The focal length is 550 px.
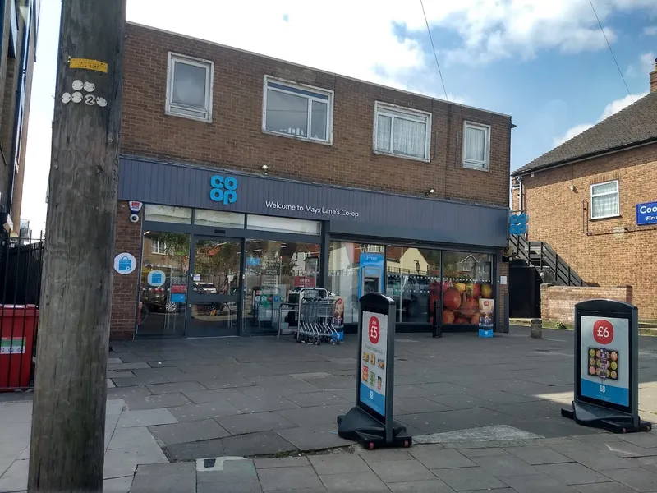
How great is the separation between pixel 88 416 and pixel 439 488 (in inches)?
104

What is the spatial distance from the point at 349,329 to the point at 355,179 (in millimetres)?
3973

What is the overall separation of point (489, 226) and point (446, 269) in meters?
1.96

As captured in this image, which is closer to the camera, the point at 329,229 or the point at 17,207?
the point at 329,229

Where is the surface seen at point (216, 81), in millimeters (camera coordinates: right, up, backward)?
(-2597, 3814, -12766)

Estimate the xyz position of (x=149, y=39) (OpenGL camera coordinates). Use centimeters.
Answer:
(-393, 454, -1208)

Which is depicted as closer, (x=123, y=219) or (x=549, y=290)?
(x=123, y=219)

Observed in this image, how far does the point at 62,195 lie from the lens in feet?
10.6

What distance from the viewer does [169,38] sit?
1227 centimetres

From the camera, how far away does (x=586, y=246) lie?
22.5 metres

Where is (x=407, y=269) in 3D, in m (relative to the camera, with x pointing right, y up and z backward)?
(2.24, -0.64, -15.60)

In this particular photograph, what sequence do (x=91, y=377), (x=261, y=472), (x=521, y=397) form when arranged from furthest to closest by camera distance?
(x=521, y=397) > (x=261, y=472) > (x=91, y=377)

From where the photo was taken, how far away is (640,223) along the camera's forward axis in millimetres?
20094

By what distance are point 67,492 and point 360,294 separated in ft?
38.8

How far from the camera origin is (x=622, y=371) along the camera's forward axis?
620 cm

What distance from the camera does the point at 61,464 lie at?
3.12 m

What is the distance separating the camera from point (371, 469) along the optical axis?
4.62 m

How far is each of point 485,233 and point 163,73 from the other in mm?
10081

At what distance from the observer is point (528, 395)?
7766 millimetres

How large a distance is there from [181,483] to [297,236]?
32.0 feet

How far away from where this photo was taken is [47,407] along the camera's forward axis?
10.3 feet

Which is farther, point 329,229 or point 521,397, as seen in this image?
point 329,229

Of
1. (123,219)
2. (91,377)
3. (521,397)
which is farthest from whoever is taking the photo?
(123,219)
